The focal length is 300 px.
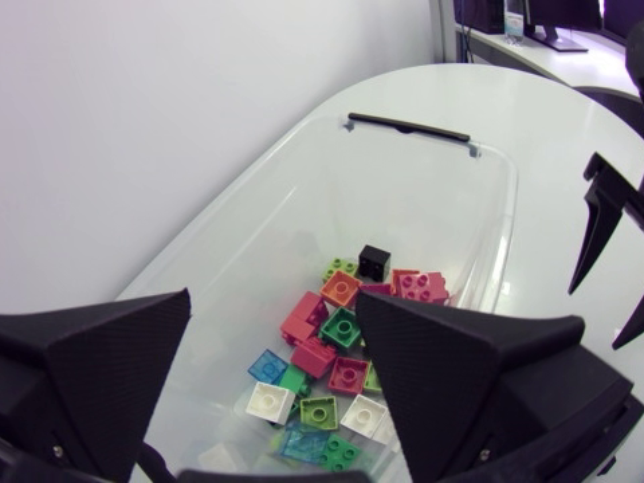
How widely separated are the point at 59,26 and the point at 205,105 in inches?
10.87

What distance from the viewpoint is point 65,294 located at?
32.8 cm

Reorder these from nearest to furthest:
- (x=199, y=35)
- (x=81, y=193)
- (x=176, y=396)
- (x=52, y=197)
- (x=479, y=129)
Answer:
1. (x=176, y=396)
2. (x=52, y=197)
3. (x=81, y=193)
4. (x=199, y=35)
5. (x=479, y=129)

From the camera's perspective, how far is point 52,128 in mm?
249

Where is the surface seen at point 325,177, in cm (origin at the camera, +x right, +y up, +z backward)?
(0.4, 6.1, -28.8)

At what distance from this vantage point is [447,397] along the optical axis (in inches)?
2.32

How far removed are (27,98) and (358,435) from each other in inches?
20.38

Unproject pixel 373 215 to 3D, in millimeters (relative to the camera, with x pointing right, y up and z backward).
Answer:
(54, 26, -310)

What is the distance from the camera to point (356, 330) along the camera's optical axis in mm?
272

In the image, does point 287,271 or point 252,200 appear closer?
point 252,200

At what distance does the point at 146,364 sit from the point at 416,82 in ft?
2.596

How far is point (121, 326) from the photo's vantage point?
57 millimetres

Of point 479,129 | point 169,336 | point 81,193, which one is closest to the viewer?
point 169,336

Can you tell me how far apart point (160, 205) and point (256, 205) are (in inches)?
11.38

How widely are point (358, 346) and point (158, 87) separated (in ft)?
1.417

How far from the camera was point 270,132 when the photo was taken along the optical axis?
0.575 m

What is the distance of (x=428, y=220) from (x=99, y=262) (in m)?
0.446

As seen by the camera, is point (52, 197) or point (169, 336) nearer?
point (169, 336)

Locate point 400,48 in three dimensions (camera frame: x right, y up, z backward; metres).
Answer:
(0.311, 0.676, -0.915)

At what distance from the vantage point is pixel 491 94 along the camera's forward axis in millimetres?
583

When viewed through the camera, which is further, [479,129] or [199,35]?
[479,129]

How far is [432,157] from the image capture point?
22.7 centimetres

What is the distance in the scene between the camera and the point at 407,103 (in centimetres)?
59.9
